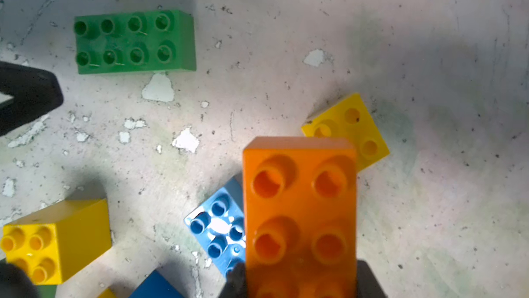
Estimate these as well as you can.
If the orange oblong lego brick at pixel column 300, row 172 were pushed to the yellow square brick at pixel column 346, row 121, would it move closer to the viewer or farther from the viewer?
Farther.
Determine whether the yellow square brick at pixel column 346, row 121 is down or up from the green base brick at pixel column 122, row 43 in the image.
Down.
Versus the yellow square brick at pixel column 346, row 121, is the green base brick at pixel column 122, row 43 further right or further left in the image?
Left.
Which way across the photo must the orange oblong lego brick at pixel column 300, row 172 be dragged so that it reaches the green base brick at pixel column 122, row 43? Answer right or left.
Left.
